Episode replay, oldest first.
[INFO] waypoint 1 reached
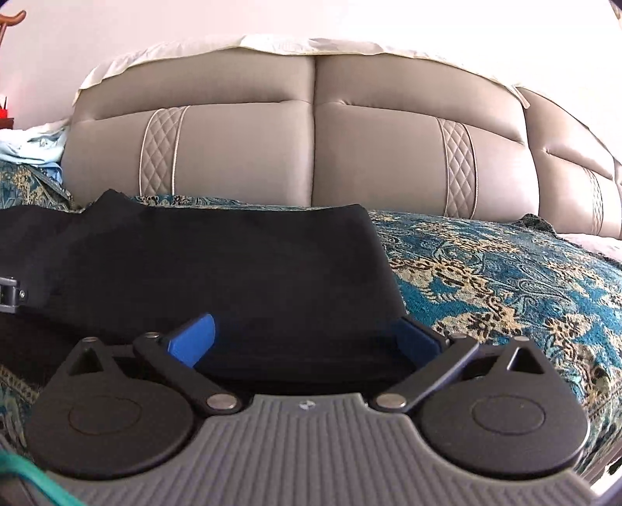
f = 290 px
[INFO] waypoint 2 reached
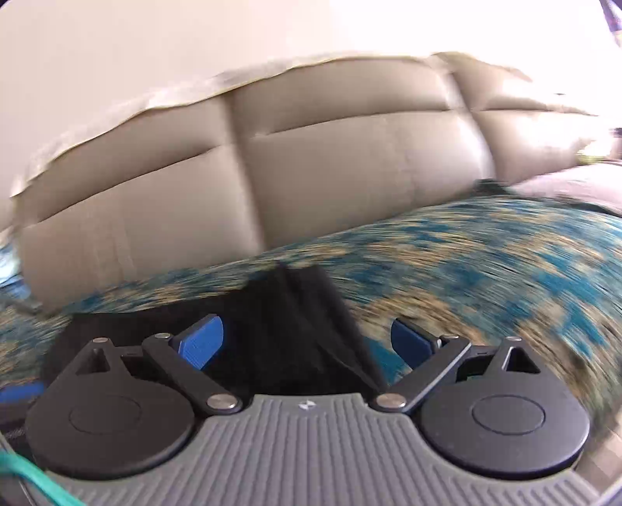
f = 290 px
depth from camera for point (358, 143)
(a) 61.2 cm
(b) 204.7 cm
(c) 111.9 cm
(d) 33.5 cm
a
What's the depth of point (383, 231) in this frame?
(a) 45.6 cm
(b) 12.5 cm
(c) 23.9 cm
a
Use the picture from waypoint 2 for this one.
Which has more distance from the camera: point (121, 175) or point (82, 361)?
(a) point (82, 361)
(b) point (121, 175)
b
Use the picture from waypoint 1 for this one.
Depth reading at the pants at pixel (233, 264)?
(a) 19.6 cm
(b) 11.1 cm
a
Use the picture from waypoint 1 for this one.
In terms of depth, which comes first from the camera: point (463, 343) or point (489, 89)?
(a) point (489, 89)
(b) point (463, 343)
b
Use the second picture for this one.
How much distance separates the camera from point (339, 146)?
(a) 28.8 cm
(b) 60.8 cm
b
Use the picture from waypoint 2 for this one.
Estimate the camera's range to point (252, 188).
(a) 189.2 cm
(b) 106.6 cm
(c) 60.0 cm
c
